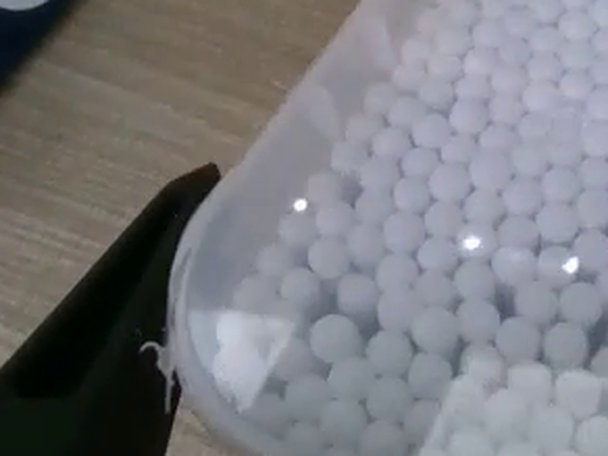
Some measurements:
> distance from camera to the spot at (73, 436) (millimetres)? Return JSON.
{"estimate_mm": 76}
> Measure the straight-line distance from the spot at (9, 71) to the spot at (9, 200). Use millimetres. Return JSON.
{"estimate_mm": 45}
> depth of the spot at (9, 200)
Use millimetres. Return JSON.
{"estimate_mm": 189}
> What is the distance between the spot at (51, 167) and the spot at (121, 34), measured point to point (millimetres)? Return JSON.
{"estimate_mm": 45}
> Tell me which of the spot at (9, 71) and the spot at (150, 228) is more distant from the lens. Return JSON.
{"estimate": "spot at (9, 71)"}
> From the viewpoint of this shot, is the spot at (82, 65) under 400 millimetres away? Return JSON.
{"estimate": true}
